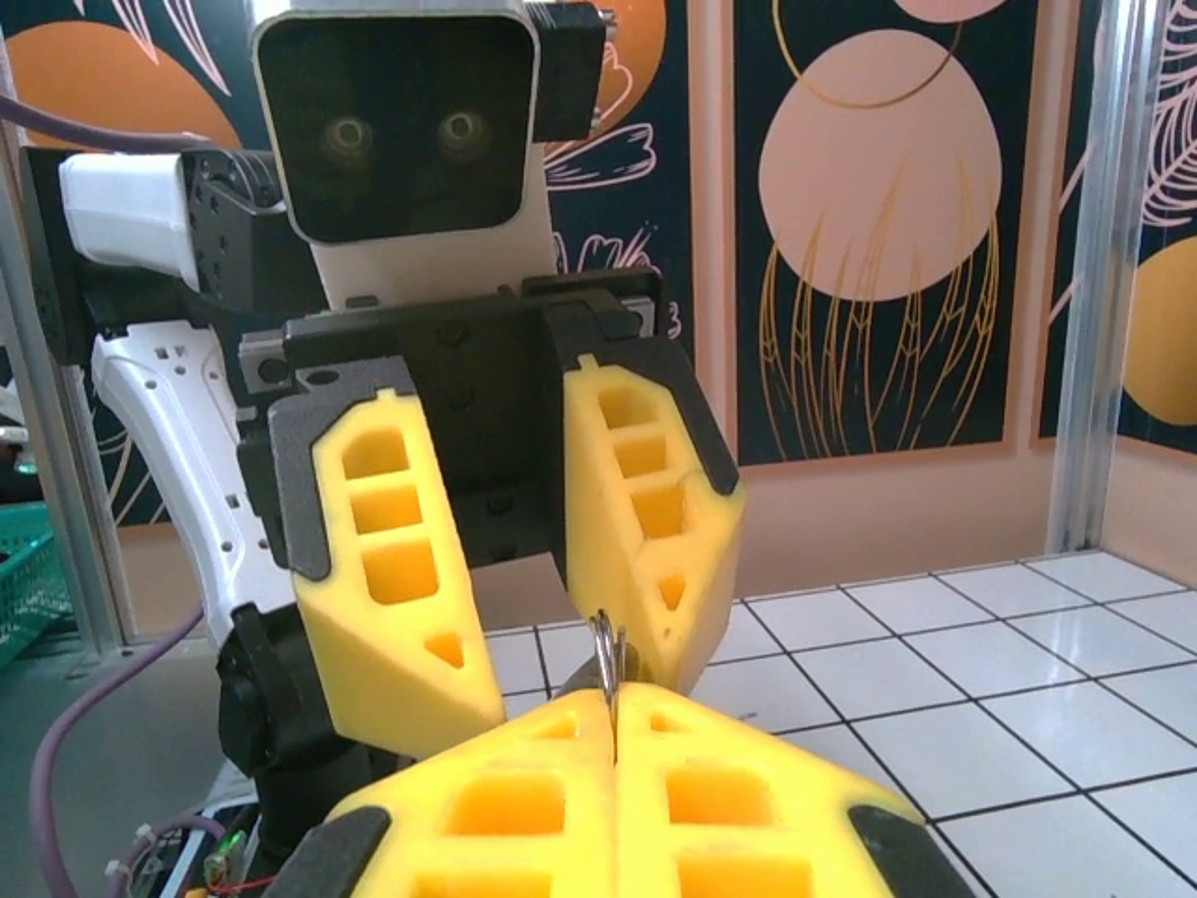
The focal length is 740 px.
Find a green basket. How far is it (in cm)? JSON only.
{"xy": [34, 597], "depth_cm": 69.9}
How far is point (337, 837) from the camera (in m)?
0.06
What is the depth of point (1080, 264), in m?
0.77
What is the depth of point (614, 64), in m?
0.66
